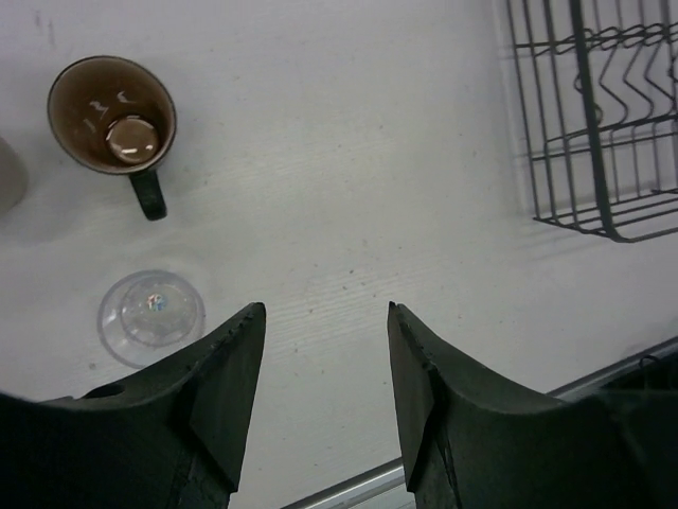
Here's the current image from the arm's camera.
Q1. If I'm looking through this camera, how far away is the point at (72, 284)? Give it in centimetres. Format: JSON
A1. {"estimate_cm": 30.5}

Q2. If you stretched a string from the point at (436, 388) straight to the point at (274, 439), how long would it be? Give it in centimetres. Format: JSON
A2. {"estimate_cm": 32.5}

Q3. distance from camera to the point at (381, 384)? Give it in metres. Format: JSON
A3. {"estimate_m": 0.387}

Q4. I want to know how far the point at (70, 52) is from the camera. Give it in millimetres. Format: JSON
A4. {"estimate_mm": 297}

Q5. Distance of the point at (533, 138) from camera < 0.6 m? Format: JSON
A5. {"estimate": true}

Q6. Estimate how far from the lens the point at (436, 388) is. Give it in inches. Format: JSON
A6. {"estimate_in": 2.9}

